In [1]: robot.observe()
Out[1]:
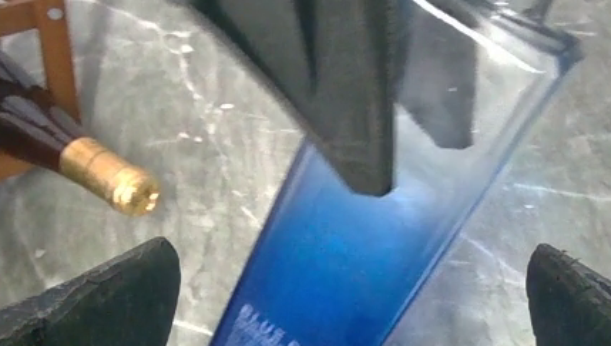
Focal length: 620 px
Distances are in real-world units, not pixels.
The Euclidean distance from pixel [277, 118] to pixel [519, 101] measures 26.9 cm.
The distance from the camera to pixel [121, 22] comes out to 55.3 cm.
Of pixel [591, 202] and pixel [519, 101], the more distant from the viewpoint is pixel [591, 202].
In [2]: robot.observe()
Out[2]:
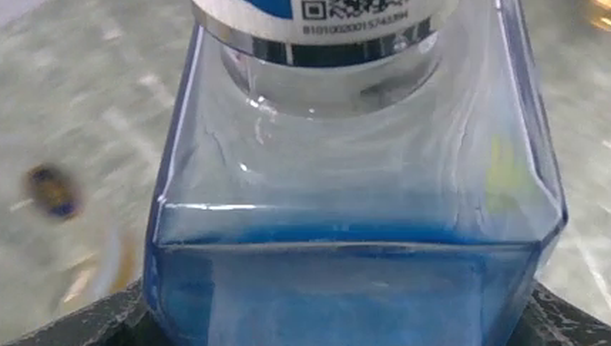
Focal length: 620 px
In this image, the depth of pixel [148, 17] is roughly 56.5 cm.
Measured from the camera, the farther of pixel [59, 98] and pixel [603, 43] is pixel [59, 98].
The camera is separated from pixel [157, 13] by 56.6 cm.
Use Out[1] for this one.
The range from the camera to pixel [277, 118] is 43.3 cm.
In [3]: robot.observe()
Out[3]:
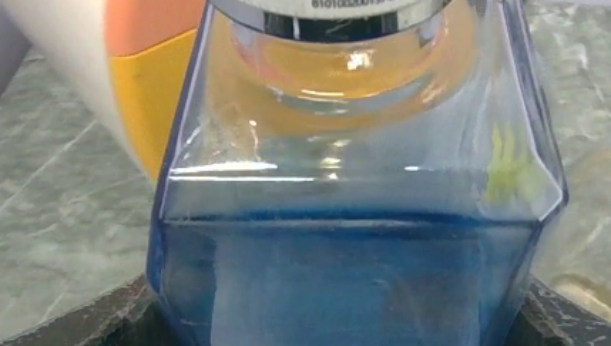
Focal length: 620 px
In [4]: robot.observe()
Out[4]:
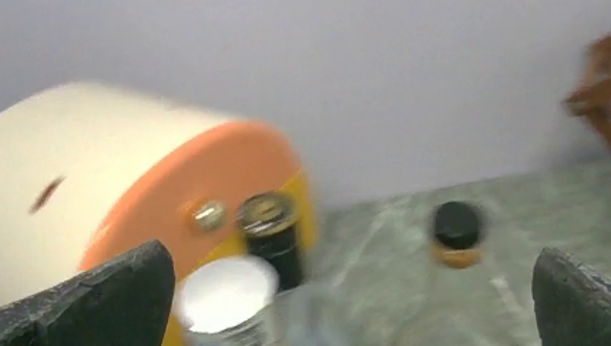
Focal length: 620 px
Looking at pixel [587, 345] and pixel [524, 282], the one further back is pixel [524, 282].
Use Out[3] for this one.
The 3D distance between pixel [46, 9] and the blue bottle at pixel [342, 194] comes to 24.4 cm.
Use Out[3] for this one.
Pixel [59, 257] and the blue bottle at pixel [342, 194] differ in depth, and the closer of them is the blue bottle at pixel [342, 194].
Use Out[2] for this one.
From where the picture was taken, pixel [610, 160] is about 38.2 cm away.
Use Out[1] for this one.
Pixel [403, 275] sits 20.5 cm from the camera.
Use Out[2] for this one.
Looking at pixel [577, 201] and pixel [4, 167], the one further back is pixel [4, 167].
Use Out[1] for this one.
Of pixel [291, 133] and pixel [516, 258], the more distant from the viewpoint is pixel [291, 133].
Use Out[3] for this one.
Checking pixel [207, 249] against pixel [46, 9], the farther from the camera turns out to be pixel [46, 9].
